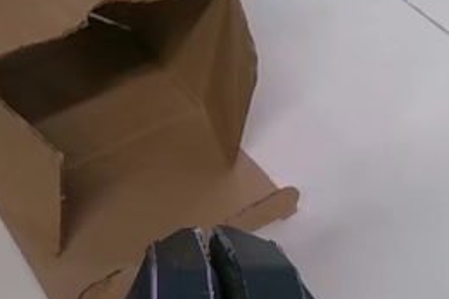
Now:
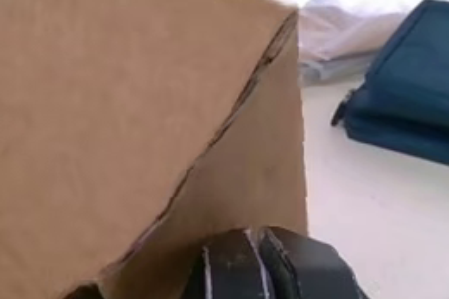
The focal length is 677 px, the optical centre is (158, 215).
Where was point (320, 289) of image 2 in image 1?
on the gripper
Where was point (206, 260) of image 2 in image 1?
on the gripper
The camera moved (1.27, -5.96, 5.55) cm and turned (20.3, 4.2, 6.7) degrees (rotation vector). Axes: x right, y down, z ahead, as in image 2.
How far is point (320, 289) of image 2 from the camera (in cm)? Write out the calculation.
In image 1: it moves with the camera, so can't triangulate
Depth ≈ 7.5 cm
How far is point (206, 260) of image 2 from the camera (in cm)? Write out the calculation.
In image 1: it moves with the camera, so can't triangulate
Depth ≈ 8.3 cm
